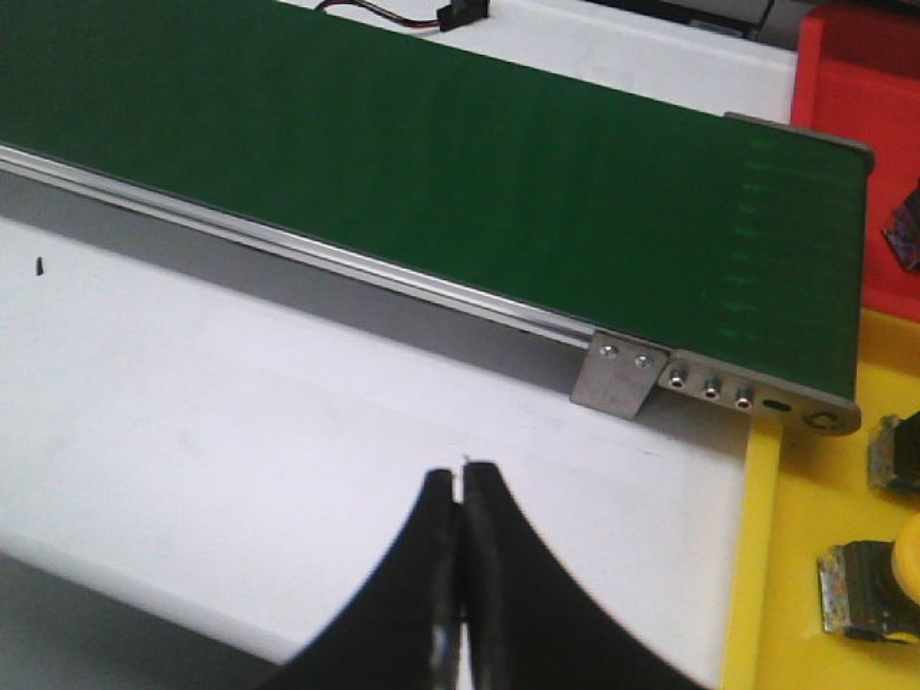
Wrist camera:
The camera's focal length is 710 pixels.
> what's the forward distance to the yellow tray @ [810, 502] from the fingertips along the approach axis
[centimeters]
19.5
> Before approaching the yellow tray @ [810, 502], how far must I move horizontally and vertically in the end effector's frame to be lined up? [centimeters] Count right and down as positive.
+16.5, +12.7
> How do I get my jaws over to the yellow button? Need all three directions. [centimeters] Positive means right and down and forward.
+15.8, +9.6, +11.5
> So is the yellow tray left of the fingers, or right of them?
right
